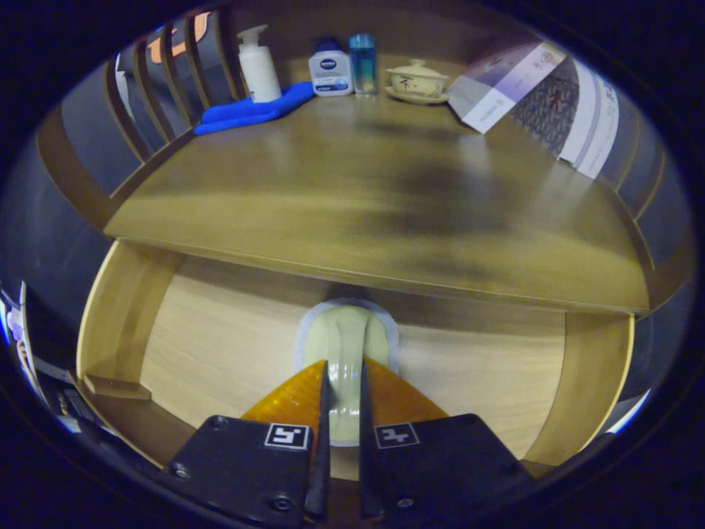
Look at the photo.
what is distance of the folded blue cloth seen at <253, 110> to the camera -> ~20.4 cm
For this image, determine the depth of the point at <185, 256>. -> ~25.3 cm
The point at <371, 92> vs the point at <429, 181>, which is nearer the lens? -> The point at <429, 181>
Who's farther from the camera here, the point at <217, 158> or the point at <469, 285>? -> The point at <217, 158>
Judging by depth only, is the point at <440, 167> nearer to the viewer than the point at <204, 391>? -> Yes
